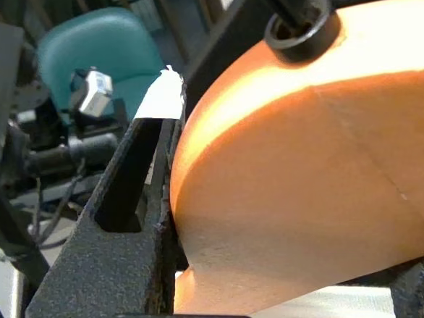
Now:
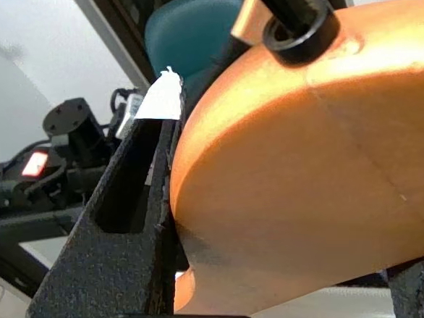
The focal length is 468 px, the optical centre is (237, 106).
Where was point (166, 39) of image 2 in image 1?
[60, 59]
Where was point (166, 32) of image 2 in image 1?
[61, 52]
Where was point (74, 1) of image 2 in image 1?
out of view
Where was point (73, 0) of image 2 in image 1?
out of view
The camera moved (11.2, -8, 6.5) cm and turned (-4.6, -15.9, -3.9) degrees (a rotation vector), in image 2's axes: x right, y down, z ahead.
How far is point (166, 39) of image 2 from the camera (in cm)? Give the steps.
In image 1: (60, 59)
Lens distortion: small
Without the rotation = (60, 59) rotated by (4.6, 15.9, 3.9) degrees = (201, 17)
Disparity in x = 201 - 166 = 35 px
Pixels from centre = 201 - 237 = -36 px
Depth = (focal length · move right - pixels from centre · move ahead) / disparity = (468 · 11.2 - (-36) · 6.5) / 35 = (5241.6 - (-234)) / 35 = 5475.6 / 35 = 156.4 cm
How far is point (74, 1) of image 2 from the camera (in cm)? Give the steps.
In image 1: out of view, so can't triangulate
Depth ≈ 154.0 cm
